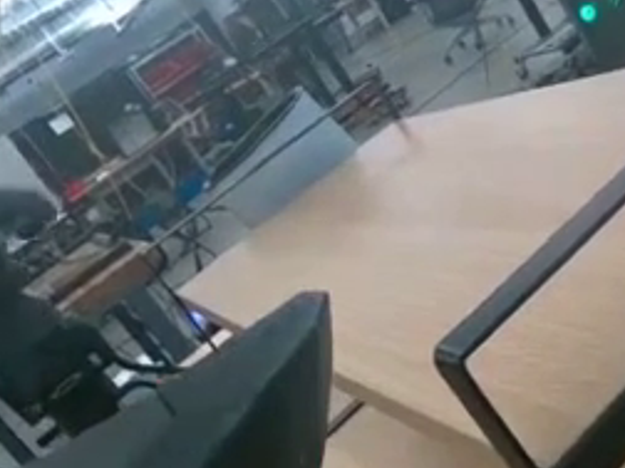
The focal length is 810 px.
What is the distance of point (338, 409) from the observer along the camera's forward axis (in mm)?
587

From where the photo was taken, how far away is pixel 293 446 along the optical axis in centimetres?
8.5

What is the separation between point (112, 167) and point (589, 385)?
3925 millimetres

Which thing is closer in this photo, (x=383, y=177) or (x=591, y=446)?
(x=591, y=446)

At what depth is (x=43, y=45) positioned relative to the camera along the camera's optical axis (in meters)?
3.822

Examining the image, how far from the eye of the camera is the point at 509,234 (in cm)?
27.1

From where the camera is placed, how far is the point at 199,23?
3.918 meters

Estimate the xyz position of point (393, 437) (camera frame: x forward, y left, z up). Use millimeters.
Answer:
(508, -53, -129)

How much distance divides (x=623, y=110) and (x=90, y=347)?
1.766 feet

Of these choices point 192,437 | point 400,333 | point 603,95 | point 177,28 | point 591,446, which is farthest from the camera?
point 177,28

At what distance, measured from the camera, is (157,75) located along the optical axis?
3.942 metres

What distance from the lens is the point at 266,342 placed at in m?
0.089

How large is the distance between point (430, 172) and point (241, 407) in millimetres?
343

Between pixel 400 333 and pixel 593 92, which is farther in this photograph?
pixel 593 92

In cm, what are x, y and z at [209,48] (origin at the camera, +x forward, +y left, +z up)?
(394.4, 48.8, 91.2)

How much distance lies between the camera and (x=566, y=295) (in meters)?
0.209

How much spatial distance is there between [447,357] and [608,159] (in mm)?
149

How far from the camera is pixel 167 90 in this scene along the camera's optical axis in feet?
12.976

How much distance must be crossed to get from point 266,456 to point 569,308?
0.147 meters

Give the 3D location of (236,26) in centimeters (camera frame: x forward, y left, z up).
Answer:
(393.4, 35.7, 102.3)

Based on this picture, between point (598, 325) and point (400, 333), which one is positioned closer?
point (598, 325)

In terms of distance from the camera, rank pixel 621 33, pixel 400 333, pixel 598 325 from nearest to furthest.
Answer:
pixel 598 325
pixel 400 333
pixel 621 33

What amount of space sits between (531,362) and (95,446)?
0.146 m
